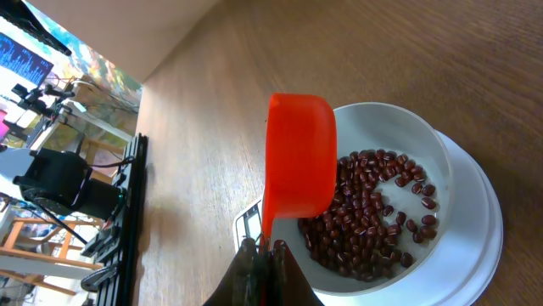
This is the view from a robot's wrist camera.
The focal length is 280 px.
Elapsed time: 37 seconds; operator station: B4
Please estimate how far the beans at (373, 212) lies from the bowl at (417, 217). (Unit: millimeters) Digits only. Answer: 28
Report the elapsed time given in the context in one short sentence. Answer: The elapsed time is 37 seconds.
The beans at (373, 212) are how far from the camera? (Unit: millimeters) Digits only. Answer: 189
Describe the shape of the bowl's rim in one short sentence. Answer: The bowl's rim is round.
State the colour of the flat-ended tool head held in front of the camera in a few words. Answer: Bright orange-red.
Could you estimate how much farther point (139, 240) is from the camera than the bowl at (417, 217)? (Unit: millimeters) Digits only. Answer: 291
in the picture how much farther away point (137, 69) is than point (342, 242)
(Unit: millimeters) Digits only. Answer: 724
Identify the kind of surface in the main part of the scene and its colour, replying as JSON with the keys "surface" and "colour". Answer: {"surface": "wood-grain tabletop", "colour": "brown"}
